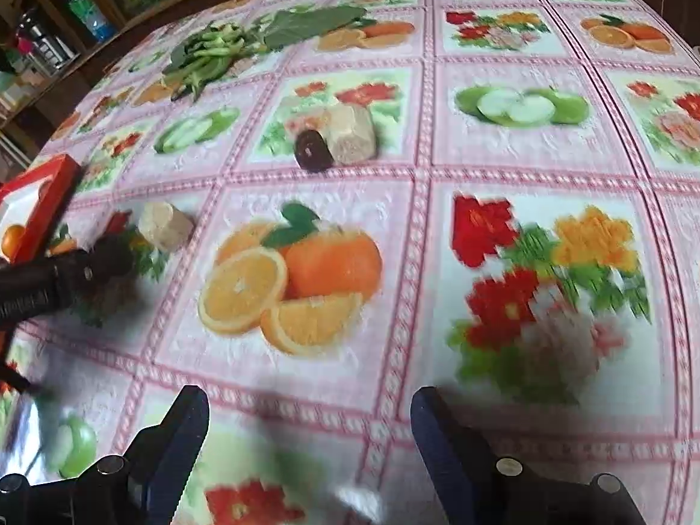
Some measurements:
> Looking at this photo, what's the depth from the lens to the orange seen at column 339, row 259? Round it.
The depth is 16 cm.
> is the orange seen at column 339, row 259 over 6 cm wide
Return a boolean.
false
